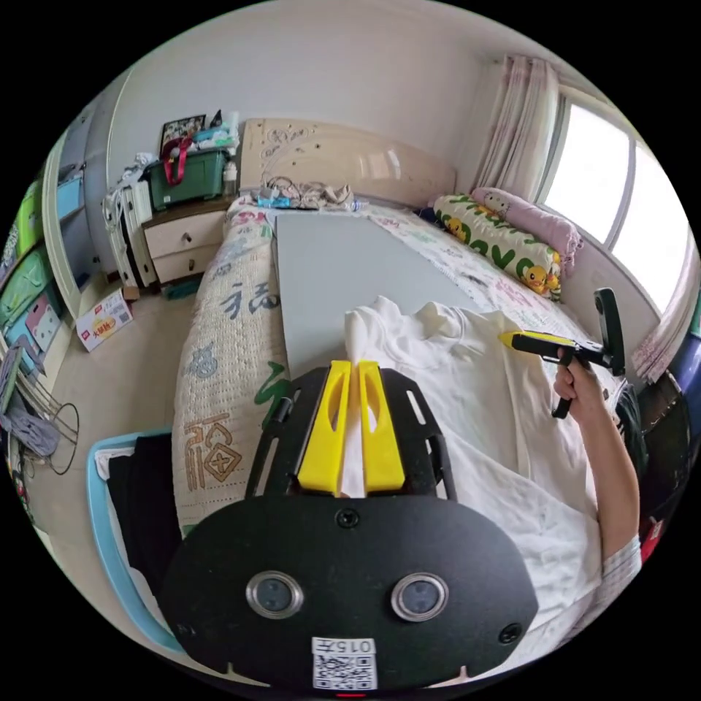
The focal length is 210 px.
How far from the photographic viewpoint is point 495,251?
3.603 feet

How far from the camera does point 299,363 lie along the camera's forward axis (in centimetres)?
29.2

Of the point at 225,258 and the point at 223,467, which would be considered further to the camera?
the point at 225,258

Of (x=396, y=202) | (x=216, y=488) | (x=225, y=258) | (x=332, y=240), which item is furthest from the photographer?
(x=396, y=202)

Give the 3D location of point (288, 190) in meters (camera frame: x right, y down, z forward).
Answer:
(-0.428, -1.118, 1.068)

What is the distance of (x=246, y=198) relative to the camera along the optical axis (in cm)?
102.0

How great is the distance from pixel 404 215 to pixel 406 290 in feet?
4.655

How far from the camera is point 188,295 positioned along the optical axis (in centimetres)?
120.9

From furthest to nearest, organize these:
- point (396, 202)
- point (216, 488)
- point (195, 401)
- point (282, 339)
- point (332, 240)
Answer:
point (396, 202)
point (332, 240)
point (282, 339)
point (195, 401)
point (216, 488)

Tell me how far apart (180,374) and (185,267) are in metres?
1.328

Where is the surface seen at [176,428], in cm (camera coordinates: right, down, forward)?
(-26.2, 10.7, 22.7)

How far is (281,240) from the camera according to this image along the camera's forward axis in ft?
1.995

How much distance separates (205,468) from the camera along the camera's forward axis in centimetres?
19.2

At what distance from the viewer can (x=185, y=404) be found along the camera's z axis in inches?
9.73

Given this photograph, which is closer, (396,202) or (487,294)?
(487,294)

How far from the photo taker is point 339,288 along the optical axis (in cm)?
44.9

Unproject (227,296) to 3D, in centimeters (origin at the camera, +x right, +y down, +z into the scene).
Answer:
(-28.5, -13.7, 40.6)

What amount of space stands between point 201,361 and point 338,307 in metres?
0.275

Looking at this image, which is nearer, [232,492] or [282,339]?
[232,492]

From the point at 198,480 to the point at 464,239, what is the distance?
182.5 cm

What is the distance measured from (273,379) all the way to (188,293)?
4.984ft

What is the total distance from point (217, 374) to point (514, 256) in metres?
1.623

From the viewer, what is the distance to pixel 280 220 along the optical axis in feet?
2.643
